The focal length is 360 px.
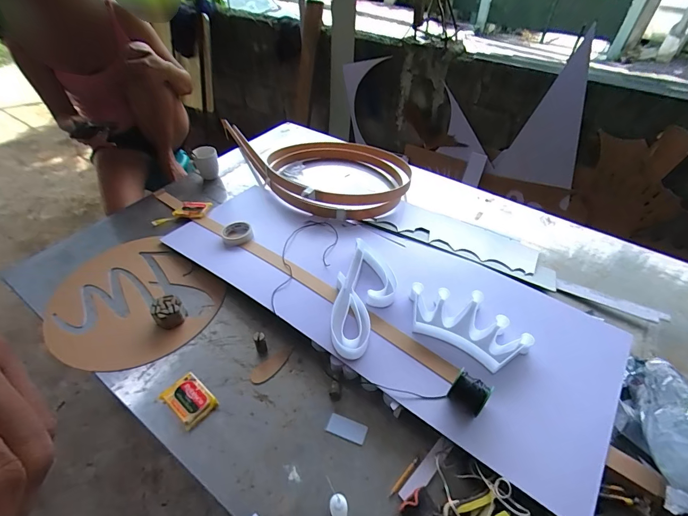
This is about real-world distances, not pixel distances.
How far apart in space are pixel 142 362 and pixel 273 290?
1.111 ft

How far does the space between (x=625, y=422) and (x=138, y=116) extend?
5.108 feet

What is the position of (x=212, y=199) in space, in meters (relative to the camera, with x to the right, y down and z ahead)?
(-0.465, -0.205, 1.262)

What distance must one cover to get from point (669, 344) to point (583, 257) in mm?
301

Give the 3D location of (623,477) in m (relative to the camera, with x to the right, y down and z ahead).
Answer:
(0.499, 0.392, 0.640)

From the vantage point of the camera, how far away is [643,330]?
905 millimetres

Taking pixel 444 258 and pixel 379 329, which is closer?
pixel 379 329

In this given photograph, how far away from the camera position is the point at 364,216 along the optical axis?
44.00 inches

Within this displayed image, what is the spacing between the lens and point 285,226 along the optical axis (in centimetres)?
113.8

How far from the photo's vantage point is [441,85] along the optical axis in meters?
1.835

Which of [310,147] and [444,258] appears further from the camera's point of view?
[310,147]

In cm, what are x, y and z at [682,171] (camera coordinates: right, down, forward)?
(137.3, -35.2, 145.3)

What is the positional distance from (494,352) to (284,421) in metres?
0.476

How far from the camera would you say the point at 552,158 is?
1716 mm

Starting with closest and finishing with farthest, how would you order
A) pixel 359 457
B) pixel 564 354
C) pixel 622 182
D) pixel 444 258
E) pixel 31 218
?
pixel 359 457
pixel 564 354
pixel 444 258
pixel 622 182
pixel 31 218

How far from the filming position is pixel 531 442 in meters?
0.694

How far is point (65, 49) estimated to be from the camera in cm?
101.7

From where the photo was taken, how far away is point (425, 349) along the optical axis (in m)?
0.820

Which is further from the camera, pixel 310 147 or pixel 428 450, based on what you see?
pixel 310 147

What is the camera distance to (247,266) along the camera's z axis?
3.178 feet

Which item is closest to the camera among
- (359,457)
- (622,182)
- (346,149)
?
(359,457)

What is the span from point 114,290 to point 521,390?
103.1cm

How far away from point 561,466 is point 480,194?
2.912 ft
